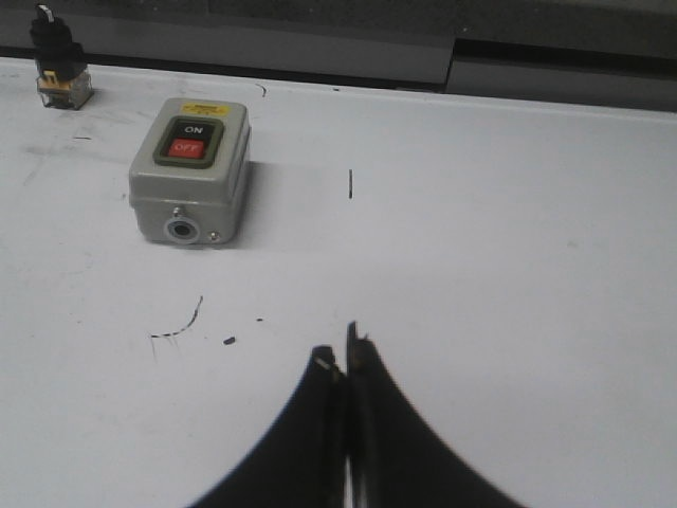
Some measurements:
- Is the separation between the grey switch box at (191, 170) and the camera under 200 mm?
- No
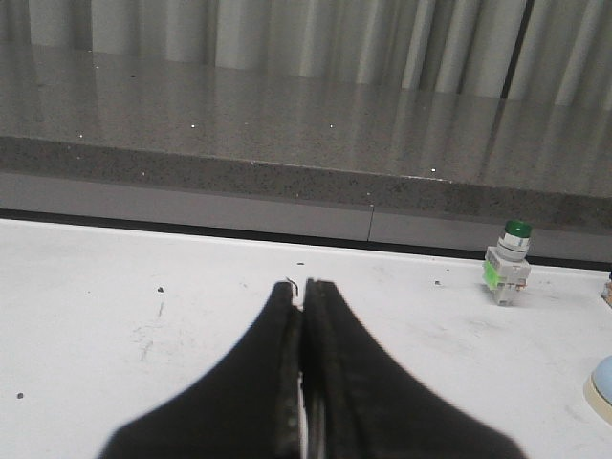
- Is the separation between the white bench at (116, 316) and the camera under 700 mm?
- Yes
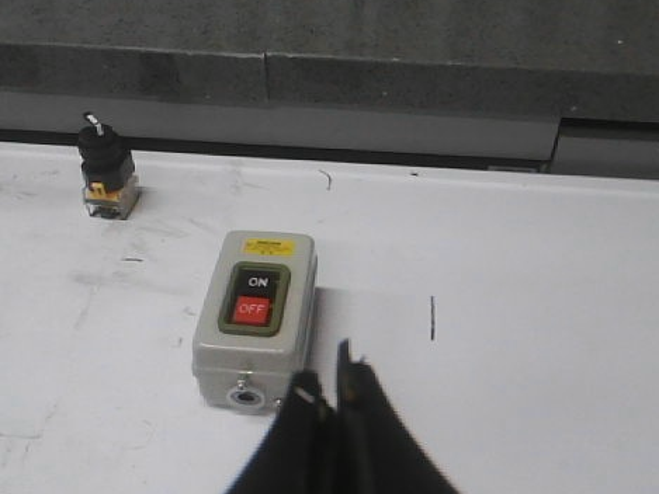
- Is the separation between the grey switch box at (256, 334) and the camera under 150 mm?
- No
